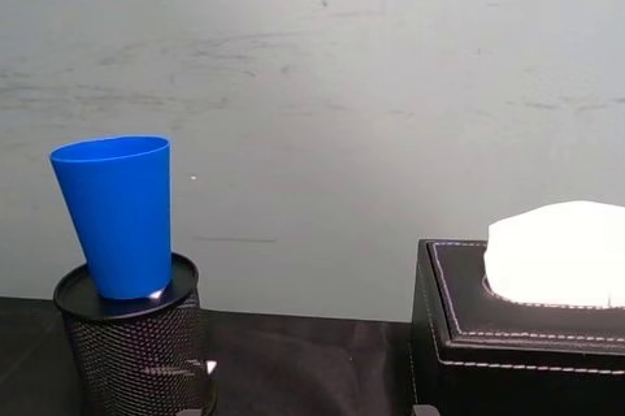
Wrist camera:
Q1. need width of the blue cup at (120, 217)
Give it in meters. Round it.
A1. 0.05 meters

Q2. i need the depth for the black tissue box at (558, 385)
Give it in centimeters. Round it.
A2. 24 centimeters

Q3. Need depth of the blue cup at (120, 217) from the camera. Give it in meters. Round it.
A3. 0.26 meters

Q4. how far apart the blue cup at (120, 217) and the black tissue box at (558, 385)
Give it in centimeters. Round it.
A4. 23 centimeters

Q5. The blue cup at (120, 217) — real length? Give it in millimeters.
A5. 95 millimeters

